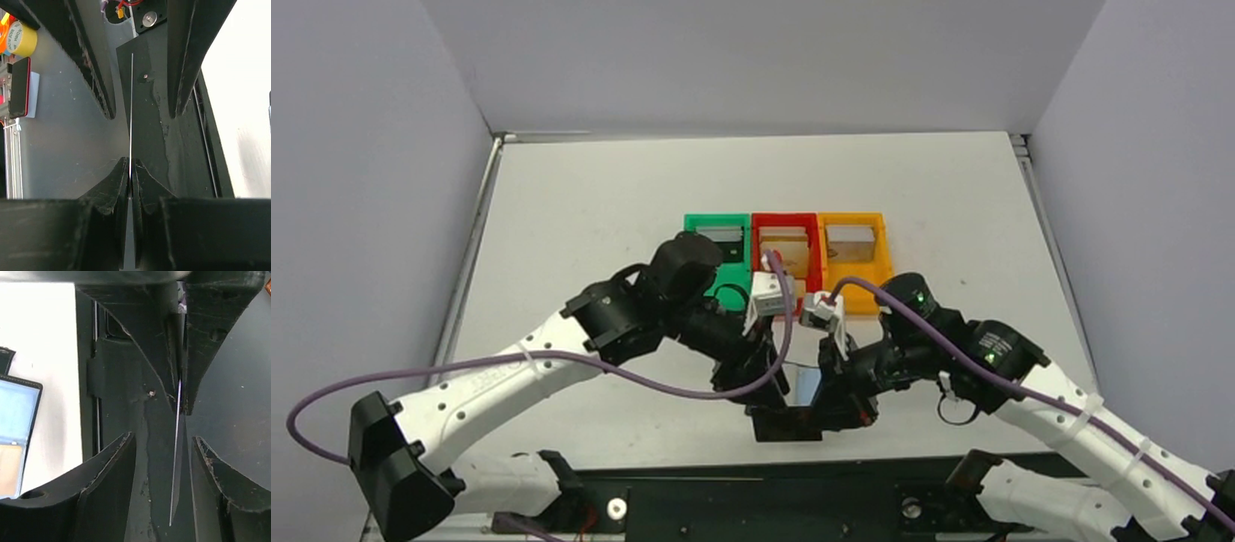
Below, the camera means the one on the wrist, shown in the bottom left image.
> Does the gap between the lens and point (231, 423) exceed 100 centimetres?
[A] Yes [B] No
B
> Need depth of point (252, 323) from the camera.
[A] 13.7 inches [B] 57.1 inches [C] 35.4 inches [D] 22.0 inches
D
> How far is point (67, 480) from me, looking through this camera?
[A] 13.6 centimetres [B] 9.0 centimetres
B
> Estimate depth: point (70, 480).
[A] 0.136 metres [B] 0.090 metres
B
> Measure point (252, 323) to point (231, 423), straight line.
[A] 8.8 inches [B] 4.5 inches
A
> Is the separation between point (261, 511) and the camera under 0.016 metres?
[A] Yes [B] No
B
